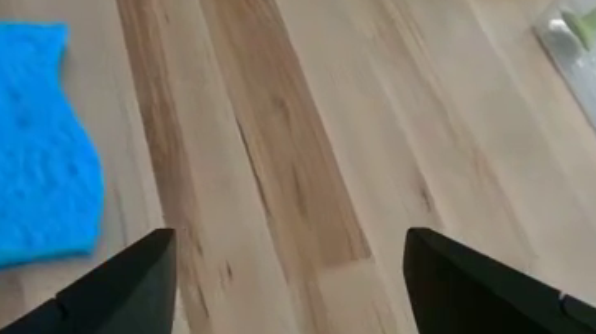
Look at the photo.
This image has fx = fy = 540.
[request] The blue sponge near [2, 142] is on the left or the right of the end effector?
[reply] The answer is left.
